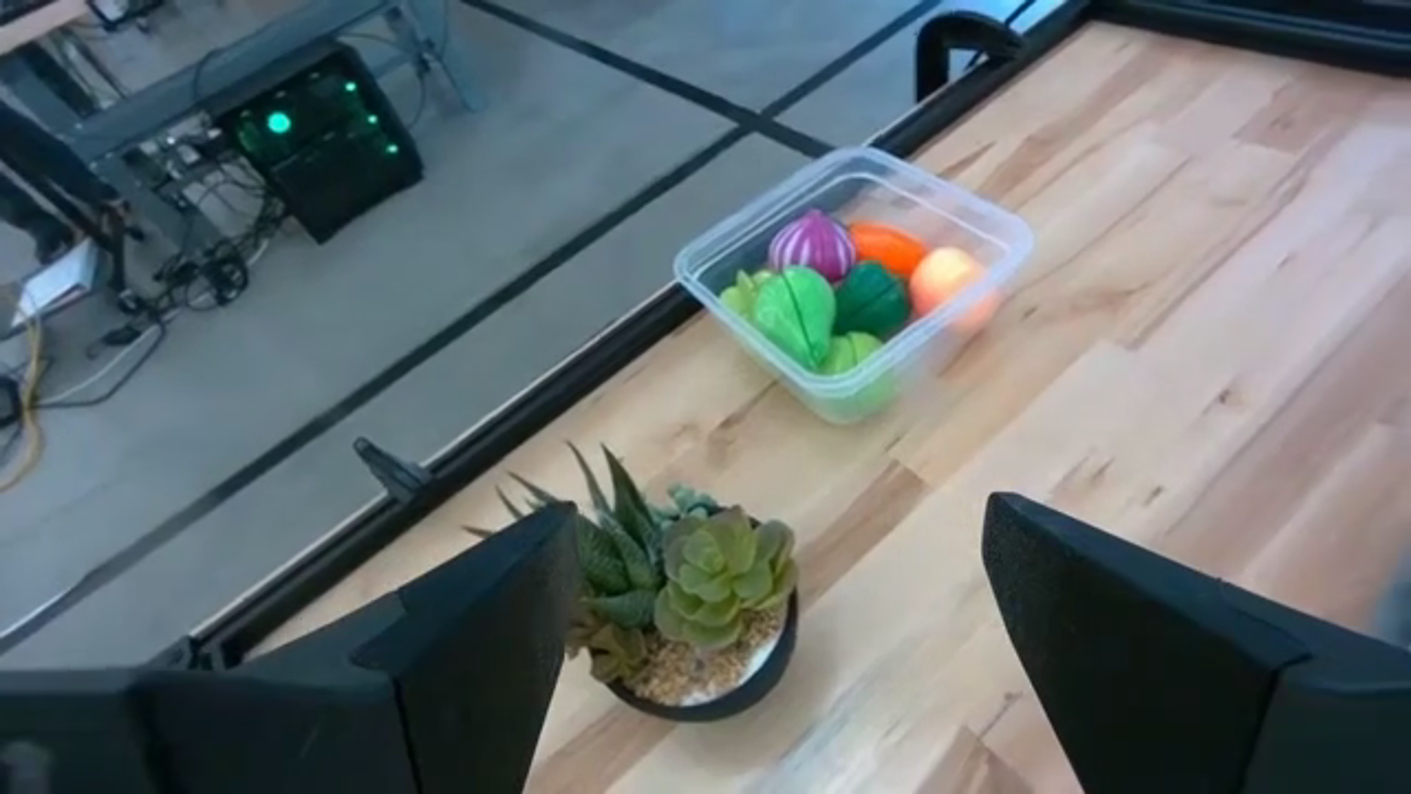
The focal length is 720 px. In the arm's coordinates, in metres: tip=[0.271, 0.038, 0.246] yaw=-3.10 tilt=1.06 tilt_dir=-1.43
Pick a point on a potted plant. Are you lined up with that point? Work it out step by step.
Potted plant: at (684, 629)
Going straight down, the gripper lands: below the image
Error right in the image ~ -0.061 m
Error up in the image ~ 0.070 m
Image right, in the arm's axes = (cos(yaw), sin(yaw)) = (cos(-3.10), sin(-3.10)) = (-0.999, -0.042)
Image up, in the arm's axes = (-sin(yaw), cos(yaw)) = (0.042, -0.999)
Move = error right * image right + error up * image up = -0.061 * (-0.999, -0.042) + 0.070 * (0.042, -0.999) = (0.064, -0.067) m
Goal = tip + move = (0.271, 0.038) + (0.064, -0.067) = (0.335, -0.029) m
Length of the move = sqrt(0.064**2 + (-0.067)**2) = 0.093 m
Lined up (within 0.02 m)? 0.093 >= 0.02, so no
